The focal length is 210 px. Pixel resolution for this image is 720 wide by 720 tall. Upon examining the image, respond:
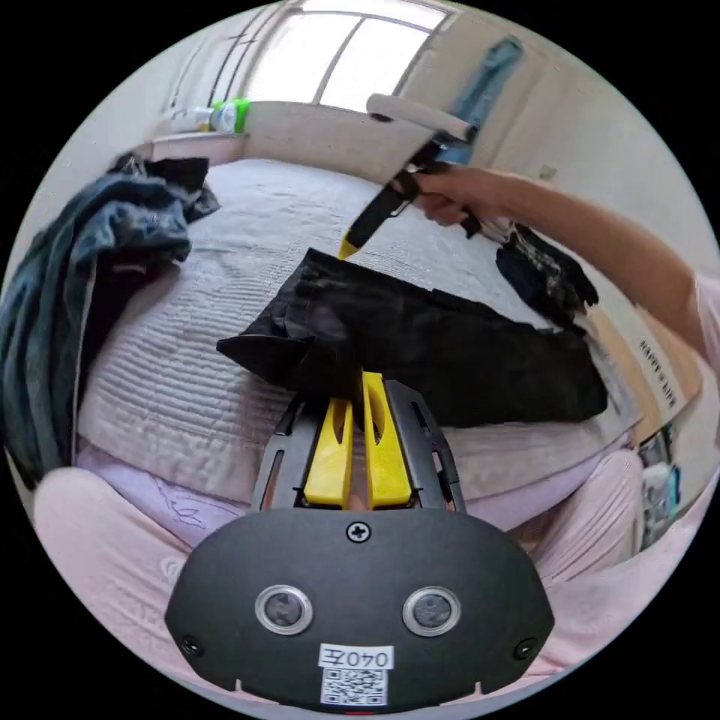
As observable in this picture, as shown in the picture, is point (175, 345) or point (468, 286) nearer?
point (175, 345)

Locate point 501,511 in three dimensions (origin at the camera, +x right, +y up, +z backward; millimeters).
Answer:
(165, -174, -186)

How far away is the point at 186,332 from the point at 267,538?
0.237 meters

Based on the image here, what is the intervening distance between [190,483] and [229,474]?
3.7 centimetres

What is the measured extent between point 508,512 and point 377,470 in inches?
10.08

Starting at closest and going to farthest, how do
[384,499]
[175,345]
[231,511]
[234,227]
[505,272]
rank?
[384,499]
[231,511]
[175,345]
[234,227]
[505,272]

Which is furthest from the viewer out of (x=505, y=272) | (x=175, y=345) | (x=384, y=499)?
(x=505, y=272)

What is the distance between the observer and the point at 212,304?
0.213 metres

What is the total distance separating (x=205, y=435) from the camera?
0.146 metres

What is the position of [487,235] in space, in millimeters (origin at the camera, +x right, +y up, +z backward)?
(1070, 1146, -1446)

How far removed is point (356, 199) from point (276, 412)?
99.4cm

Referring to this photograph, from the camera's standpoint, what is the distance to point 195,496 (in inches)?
4.66

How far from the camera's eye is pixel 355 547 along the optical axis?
0.041m

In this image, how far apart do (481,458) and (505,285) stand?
2.599 feet

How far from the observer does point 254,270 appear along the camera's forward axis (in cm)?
27.2

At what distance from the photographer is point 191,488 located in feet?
0.393

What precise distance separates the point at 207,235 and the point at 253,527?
0.497 m

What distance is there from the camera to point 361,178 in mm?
1430

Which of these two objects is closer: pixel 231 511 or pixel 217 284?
pixel 231 511

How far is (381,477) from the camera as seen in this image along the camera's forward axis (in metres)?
0.067

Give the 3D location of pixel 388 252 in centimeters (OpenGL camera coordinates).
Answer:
(5.9, 27.4, -46.3)

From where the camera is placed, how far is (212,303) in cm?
21.5

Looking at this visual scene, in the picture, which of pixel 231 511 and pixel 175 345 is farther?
pixel 175 345
